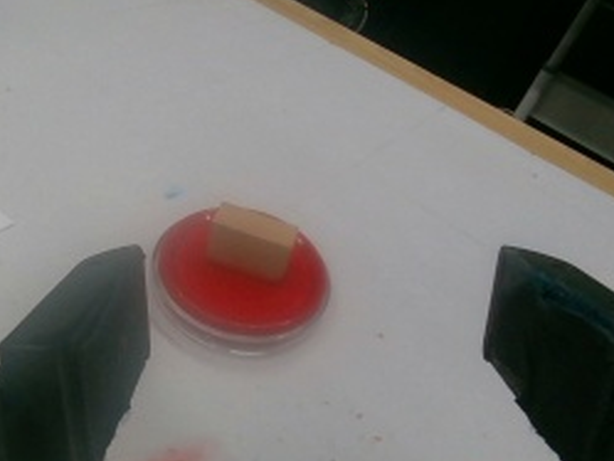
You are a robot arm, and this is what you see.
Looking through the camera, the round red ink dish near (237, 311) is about 9 inches away.
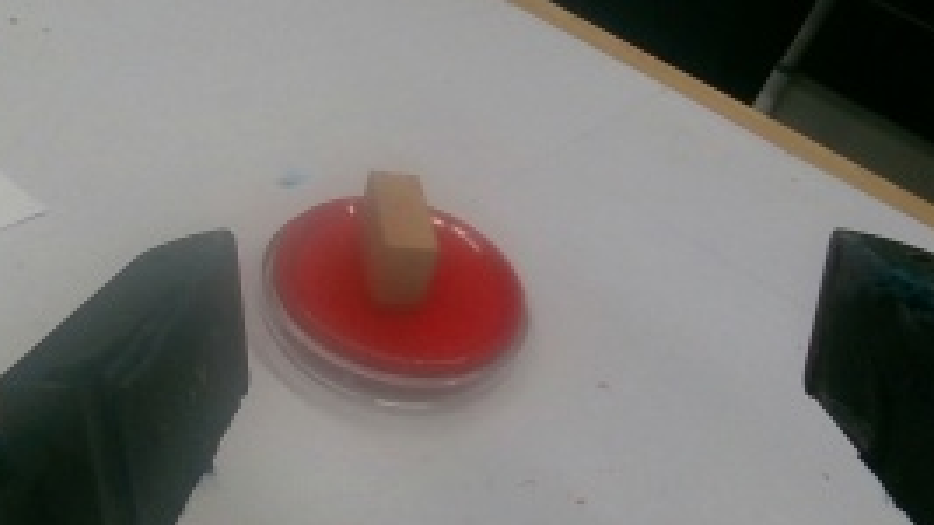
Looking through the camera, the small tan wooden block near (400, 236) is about 8 inches away.
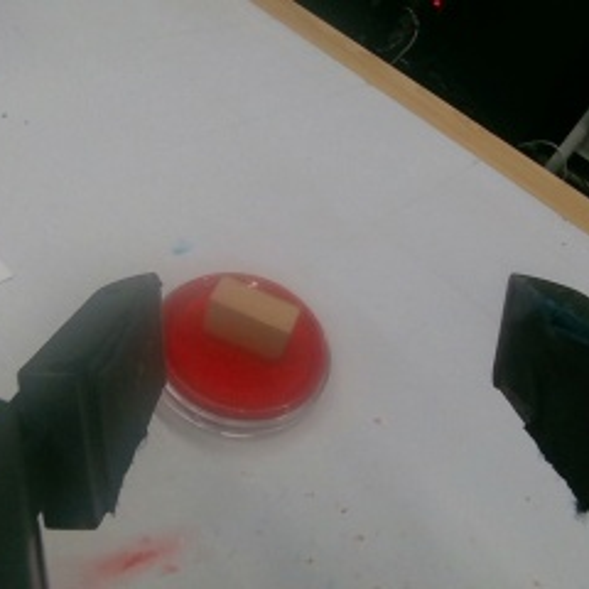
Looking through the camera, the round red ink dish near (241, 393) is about 8 inches away.
